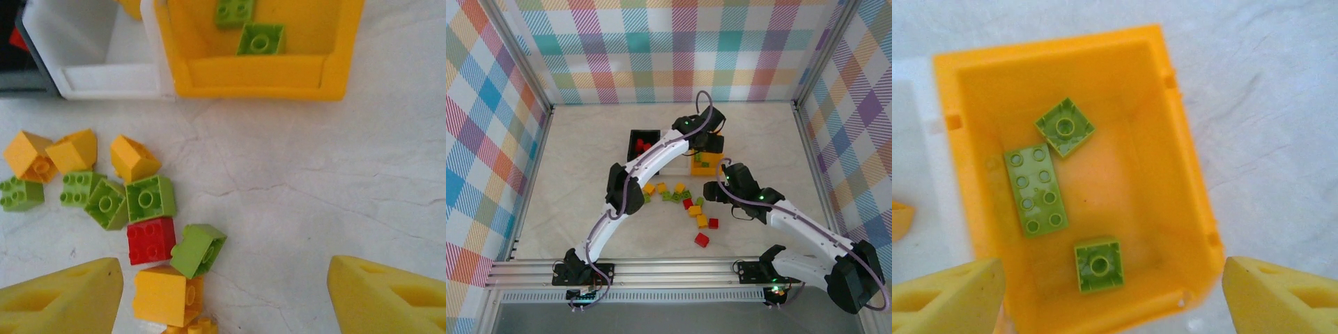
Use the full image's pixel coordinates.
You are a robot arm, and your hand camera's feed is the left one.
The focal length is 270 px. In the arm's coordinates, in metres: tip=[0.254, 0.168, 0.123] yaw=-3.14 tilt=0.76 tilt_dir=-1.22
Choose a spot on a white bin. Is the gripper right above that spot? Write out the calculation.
White bin: pixel (105, 79)
Where the gripper would land: (271, 252)
Error right in the picture ≈ -0.124 m
Error up in the picture ≈ 0.137 m
Picture right, in the arm's axes = (cos(yaw), sin(yaw)) = (cos(-3.14), sin(-3.14)) = (-1.000, -0.002)
Picture up, in the arm's axes = (-sin(yaw), cos(yaw)) = (0.002, -1.000)
Move = error right × picture right + error up × picture up = -0.124 × (-1.000, -0.002) + 0.137 × (0.002, -1.000) = (0.124, -0.137) m
Target = tip + move = (0.254, 0.168) + (0.124, -0.137) = (0.378, 0.031) m
Distance to move = √(0.124² + (-0.137)²) = 0.185 m
Lined up (within 0.02 m)? 0.185 ≥ 0.02, so no
